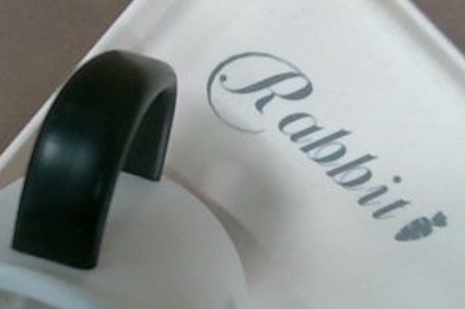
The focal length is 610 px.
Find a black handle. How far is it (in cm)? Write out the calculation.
Location: (104, 126)
Opposite edges: (68, 263), (128, 52)
Span in pixels = sqrt((128 - 68)^2 + (263 - 52)^2) = 219 px
Actual span: about 4.1 cm
Distance = focal length * actual span / span in pixels = 610 * 4.1 / 219 = 11.4 cm
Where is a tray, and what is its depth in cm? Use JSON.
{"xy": [442, 278], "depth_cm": 19.9}
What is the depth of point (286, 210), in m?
0.194
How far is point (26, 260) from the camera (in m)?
0.104
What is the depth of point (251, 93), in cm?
18.5
